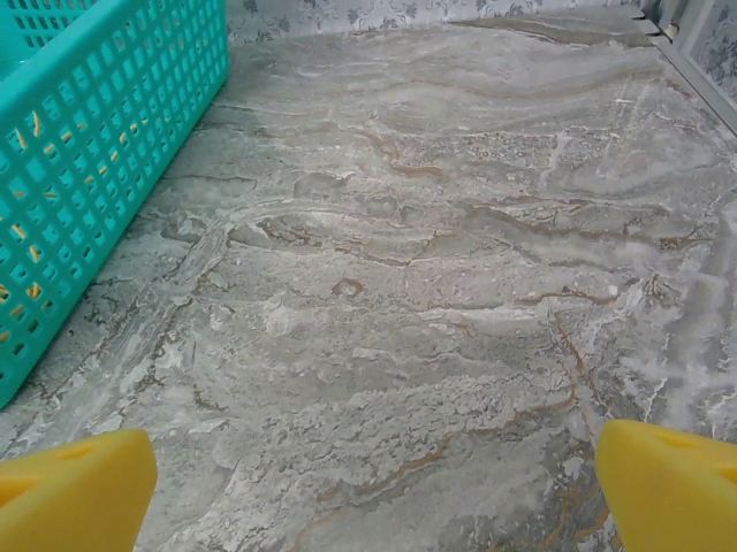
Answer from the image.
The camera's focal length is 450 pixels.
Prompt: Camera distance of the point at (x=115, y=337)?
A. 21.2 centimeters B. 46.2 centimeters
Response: A.

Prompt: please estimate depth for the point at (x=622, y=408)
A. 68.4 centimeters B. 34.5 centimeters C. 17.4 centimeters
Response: C.

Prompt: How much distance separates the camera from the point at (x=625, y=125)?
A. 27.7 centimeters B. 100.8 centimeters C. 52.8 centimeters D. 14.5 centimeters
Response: A.

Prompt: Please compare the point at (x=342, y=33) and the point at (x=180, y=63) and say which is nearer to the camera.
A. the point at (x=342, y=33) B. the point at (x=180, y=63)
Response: B.

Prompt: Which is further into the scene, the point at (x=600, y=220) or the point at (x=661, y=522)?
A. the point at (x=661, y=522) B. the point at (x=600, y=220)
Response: B.

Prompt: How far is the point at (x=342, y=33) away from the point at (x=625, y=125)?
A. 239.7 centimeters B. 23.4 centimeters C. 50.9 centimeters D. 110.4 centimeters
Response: B.

